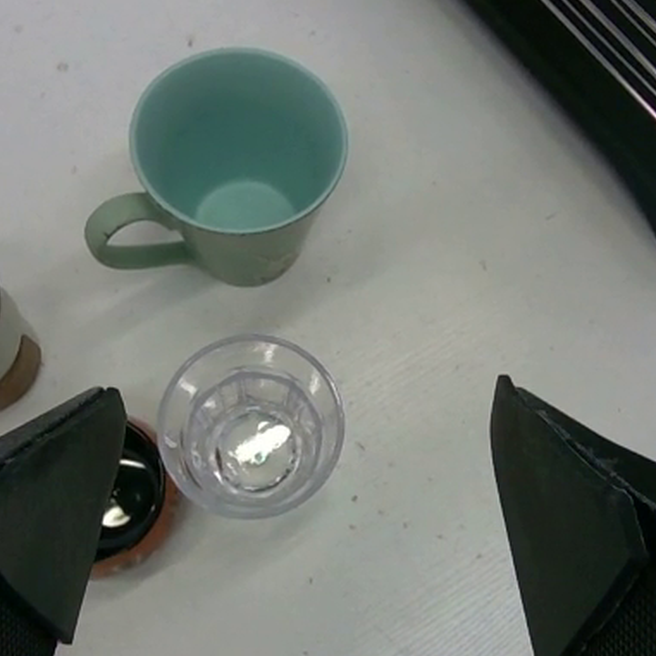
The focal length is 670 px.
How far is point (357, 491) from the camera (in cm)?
38.0
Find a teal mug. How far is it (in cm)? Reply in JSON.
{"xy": [236, 135], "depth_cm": 38.7}
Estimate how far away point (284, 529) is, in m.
0.369
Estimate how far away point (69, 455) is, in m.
0.118
